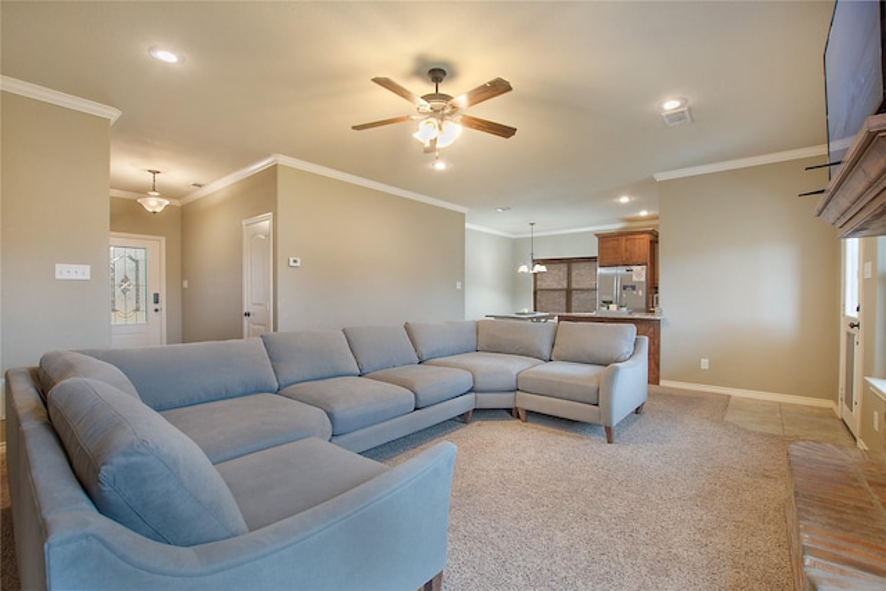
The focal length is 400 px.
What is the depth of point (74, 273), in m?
3.09
